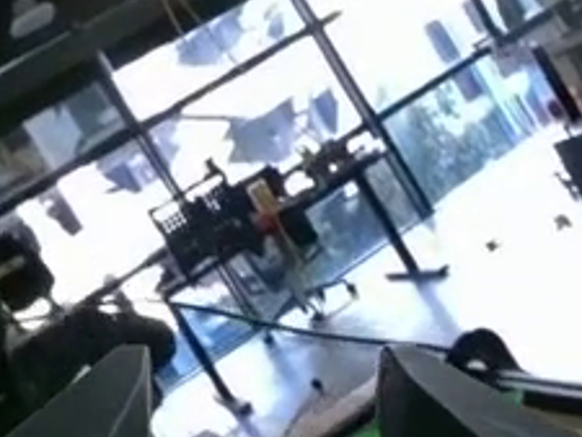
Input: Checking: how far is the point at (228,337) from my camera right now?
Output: 460.6 centimetres
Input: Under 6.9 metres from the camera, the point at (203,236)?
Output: yes
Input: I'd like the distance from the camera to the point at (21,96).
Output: 461.8 centimetres
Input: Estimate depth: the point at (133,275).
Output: 459.3 centimetres
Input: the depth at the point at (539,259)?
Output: 404.3 centimetres
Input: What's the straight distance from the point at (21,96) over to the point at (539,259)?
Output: 284.8 centimetres
